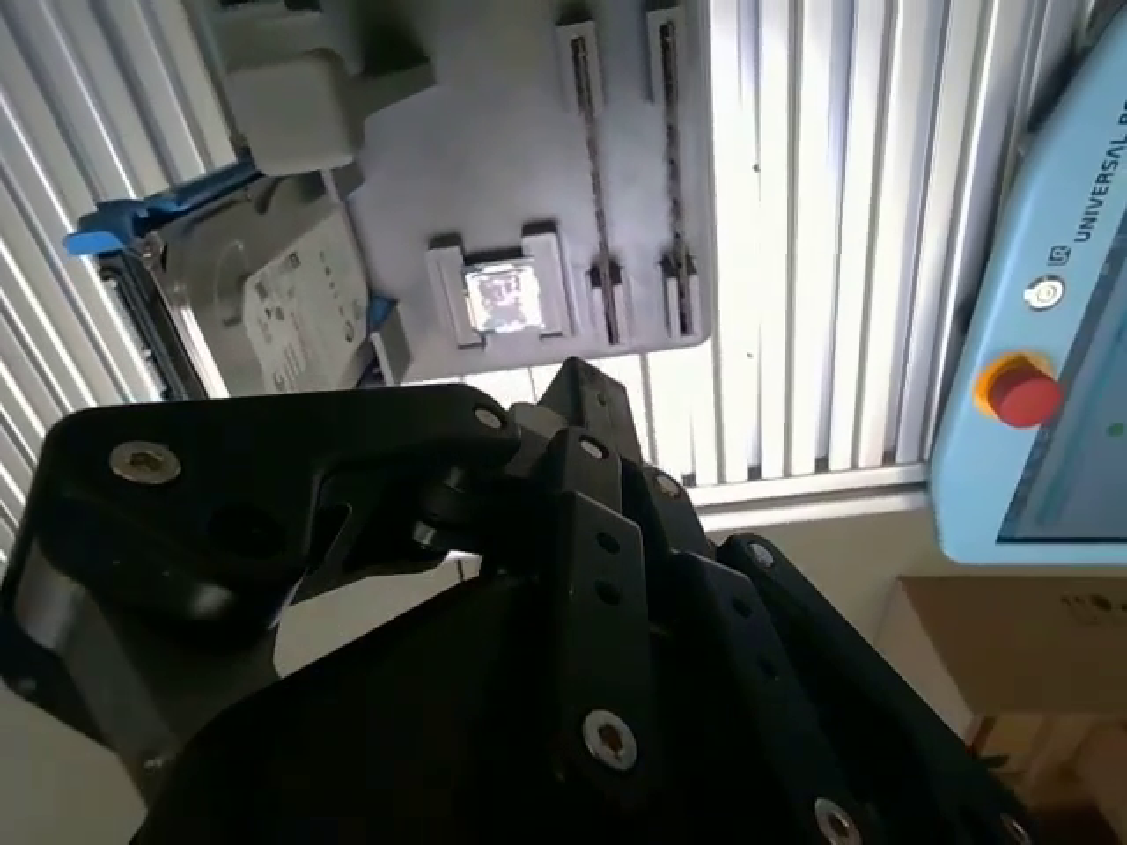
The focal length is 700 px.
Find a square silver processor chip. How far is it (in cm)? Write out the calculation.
Location: (502, 289)
Opposite edges: (470, 301), (539, 293)
Size in pixels = √((539 − 470)² + (301 − 293)²) = 69 px
Actual size ≈ 3.5 cm
Depth = focal length × actual size / size in pixels = 700 × 3.5 / 69 = 35.5 cm
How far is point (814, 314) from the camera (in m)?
0.37
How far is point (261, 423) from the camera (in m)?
0.09
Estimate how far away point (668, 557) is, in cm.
10.3
